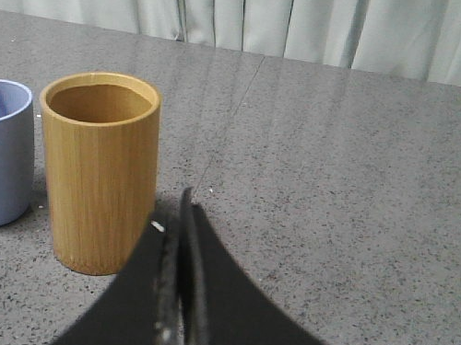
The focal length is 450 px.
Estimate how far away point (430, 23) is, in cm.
68.3
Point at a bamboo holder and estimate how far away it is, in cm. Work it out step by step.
Location: (100, 116)
Opposite edges: (100, 73), (100, 274)
Apparent span = 274 - 73 = 201 px
Actual span ≈ 15.0 cm
Depth = focal length · actual span / apparent span = 450 · 15.0 / 201 = 33.6 cm
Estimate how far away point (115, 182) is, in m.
0.298
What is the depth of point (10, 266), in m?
0.342
